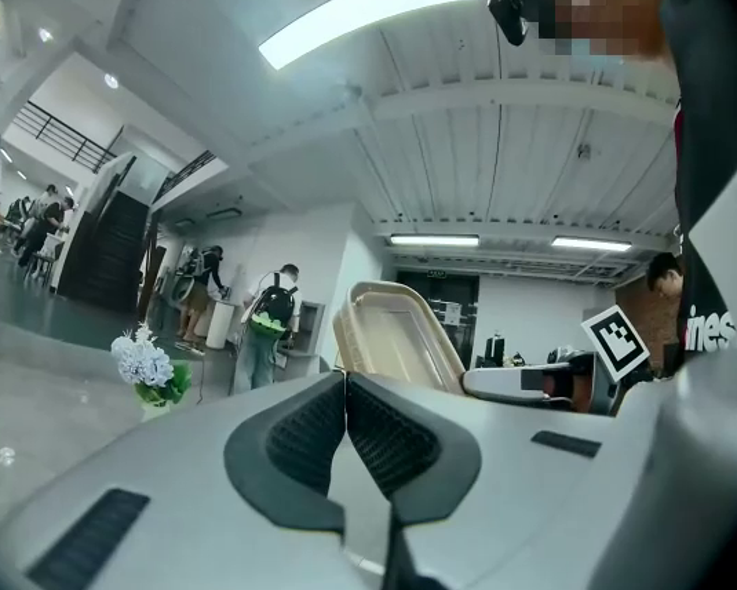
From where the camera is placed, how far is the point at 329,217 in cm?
295.6

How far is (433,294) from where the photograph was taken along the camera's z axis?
492.3 cm

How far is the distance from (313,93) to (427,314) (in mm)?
2121

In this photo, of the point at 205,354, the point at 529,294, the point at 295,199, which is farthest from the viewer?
the point at 529,294

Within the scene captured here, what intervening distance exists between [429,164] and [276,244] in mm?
2605

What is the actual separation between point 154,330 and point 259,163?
294.2 cm

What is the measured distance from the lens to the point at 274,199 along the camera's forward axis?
312.2 cm

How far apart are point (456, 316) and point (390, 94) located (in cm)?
437.7

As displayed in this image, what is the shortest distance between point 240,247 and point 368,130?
126.76 inches

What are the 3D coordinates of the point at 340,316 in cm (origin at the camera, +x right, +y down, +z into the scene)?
(-2.9, 2.3, 21.9)

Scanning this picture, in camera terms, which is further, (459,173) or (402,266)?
(402,266)

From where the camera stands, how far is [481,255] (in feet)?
12.388

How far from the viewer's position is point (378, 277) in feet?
12.881

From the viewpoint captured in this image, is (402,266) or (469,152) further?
(402,266)

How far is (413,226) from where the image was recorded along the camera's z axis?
10.643 ft

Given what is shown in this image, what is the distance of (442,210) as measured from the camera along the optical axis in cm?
282.7

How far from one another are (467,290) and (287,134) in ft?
15.058

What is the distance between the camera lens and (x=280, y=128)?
1.695m

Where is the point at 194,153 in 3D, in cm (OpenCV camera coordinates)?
(-497.7, -402.6, 399.1)

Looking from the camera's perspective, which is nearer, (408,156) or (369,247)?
(408,156)

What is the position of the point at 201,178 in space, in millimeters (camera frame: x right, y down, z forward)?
(-2643, -1826, 2397)

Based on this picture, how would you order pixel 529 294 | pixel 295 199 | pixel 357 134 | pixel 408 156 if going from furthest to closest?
pixel 529 294
pixel 295 199
pixel 408 156
pixel 357 134

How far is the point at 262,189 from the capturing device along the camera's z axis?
285.1 centimetres
